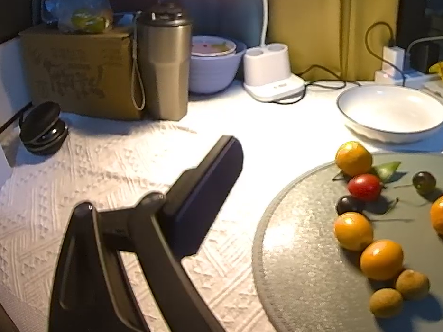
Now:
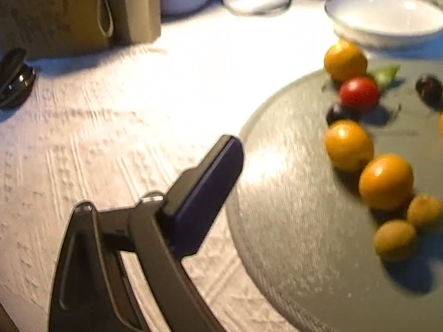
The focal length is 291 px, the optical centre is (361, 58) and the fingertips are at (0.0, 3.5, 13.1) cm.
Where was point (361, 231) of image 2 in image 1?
[360, 295]
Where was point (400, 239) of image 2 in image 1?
[389, 302]
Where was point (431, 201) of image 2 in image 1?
[416, 274]
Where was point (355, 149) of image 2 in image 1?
[358, 234]
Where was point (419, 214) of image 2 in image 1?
[405, 284]
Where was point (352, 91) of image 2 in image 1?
[358, 185]
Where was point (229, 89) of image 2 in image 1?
[253, 174]
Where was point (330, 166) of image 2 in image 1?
[338, 245]
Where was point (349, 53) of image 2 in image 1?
[357, 152]
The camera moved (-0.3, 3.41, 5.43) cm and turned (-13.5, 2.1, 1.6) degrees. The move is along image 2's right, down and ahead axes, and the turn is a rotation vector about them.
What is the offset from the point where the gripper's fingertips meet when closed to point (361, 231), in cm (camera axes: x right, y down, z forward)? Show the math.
Same point in image 1: (360, 295)
Lens distortion: too large to triangulate
Depth ≈ 15.4 cm
Right of the camera ≈ 0.0 cm
Down from the camera ≈ 10.5 cm
From the fingertips = (right, down, depth) - fingertips = (0.0, 10.5, 15.4) - (0.0, 3.5, 13.1) = (0.0, 7.0, 2.3) cm
If I closed now, would that point be between the fingertips? no
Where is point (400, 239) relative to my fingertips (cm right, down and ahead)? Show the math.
Same point in image 1: (389, 302)
Lens distortion: too large to triangulate
Depth ≈ 13.3 cm
Right of the camera ≈ 2.1 cm
Down from the camera ≈ 9.8 cm
From the fingertips = (right, down, depth) - fingertips = (2.1, 9.8, 13.3) - (0.0, 3.5, 13.1) = (2.1, 6.3, 0.2) cm
If I closed now, would that point be between the fingertips? no
